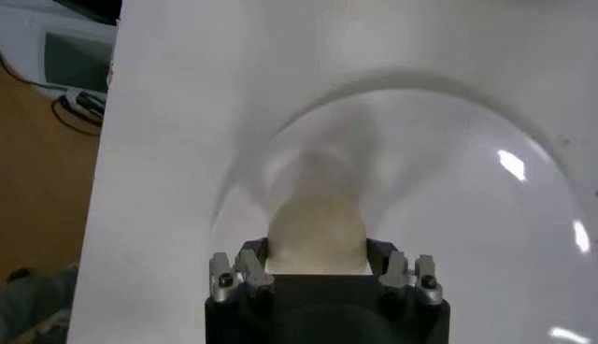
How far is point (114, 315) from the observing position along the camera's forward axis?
0.281 meters

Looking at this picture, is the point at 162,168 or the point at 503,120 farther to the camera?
the point at 162,168

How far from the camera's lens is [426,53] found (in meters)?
0.263

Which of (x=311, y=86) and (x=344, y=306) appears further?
(x=311, y=86)

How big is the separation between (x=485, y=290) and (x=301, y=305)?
0.686 ft

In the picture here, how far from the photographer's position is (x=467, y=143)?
249 mm

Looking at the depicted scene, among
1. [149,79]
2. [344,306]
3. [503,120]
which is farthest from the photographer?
[149,79]

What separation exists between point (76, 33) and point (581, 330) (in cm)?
101.6

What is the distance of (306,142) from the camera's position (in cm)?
24.7

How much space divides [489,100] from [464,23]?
0.069m

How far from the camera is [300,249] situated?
0.733ft

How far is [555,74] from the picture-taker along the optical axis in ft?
0.857

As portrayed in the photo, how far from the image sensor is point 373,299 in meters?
0.148

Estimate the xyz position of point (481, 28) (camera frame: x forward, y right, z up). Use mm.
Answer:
(260, 154, 124)

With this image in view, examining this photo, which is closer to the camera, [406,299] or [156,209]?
[406,299]

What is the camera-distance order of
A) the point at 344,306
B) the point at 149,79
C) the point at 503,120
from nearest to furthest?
the point at 344,306, the point at 503,120, the point at 149,79

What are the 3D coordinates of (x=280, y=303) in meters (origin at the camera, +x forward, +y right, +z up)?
(0.144, -0.010, -0.061)

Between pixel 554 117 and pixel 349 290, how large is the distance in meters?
0.248

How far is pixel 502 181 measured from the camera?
256 mm

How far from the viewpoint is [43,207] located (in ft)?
3.113

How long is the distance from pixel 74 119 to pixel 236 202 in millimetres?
947

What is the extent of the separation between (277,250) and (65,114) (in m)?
1.006

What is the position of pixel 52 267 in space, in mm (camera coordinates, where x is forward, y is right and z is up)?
(960, -791, -299)
